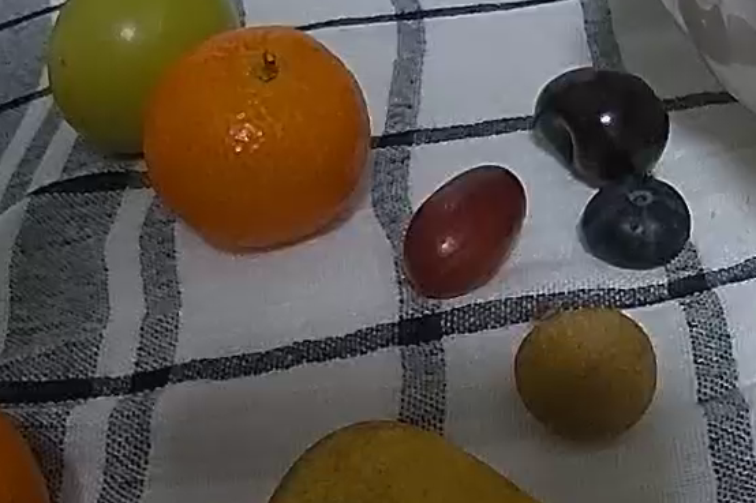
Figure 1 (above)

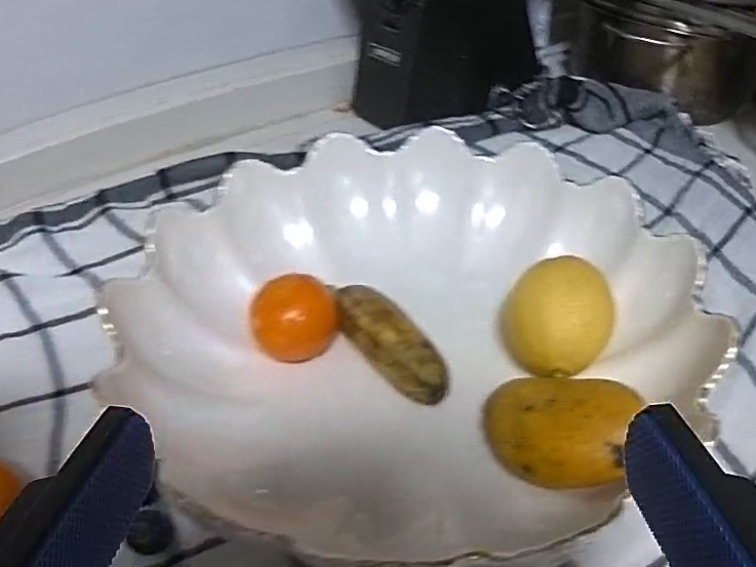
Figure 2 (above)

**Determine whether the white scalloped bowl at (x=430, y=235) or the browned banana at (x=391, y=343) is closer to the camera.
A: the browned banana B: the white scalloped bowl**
A

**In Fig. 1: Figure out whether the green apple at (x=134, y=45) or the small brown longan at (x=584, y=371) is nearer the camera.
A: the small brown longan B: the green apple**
A

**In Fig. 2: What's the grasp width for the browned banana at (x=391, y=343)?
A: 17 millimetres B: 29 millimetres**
B

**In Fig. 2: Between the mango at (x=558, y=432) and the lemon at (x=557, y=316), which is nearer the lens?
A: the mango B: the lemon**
A

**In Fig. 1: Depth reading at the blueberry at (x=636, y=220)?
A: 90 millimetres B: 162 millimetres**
B

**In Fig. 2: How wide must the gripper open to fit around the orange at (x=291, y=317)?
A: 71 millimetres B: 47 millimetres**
B

